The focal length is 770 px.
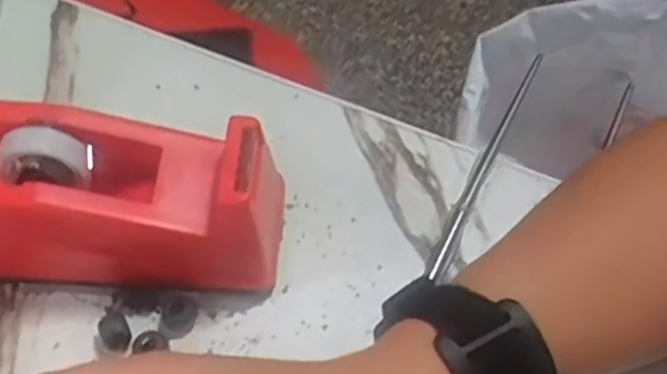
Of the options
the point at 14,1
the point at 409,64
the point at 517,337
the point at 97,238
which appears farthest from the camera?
the point at 409,64

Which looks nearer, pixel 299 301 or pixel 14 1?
pixel 299 301

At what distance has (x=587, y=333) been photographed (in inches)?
11.83

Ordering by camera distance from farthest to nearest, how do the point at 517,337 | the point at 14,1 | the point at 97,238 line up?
the point at 14,1 > the point at 97,238 > the point at 517,337

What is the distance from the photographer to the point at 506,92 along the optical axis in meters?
0.653

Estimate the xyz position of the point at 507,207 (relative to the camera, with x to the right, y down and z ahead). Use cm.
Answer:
(8.2, 1.0, 37.0)

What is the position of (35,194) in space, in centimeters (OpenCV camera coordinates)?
(-12.0, 0.3, 30.3)

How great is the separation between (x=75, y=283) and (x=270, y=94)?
14.2cm

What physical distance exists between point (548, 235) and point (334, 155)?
0.394ft

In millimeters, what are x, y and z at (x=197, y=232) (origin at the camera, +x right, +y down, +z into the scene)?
(-56, 19, 314)

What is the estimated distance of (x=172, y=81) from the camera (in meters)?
0.415

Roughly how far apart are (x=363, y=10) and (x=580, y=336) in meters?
1.116

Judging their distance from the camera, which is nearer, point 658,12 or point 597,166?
point 597,166

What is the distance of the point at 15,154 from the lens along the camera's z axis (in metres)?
0.303

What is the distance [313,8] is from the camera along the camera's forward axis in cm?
135.7

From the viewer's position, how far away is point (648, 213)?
313 millimetres

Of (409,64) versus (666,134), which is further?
(409,64)

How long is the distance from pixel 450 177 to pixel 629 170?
8.8 cm

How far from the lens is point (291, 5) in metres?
1.357

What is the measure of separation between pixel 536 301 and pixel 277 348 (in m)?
0.113

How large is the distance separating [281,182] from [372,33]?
1.013 meters

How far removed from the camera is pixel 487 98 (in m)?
0.656

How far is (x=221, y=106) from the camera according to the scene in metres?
0.405
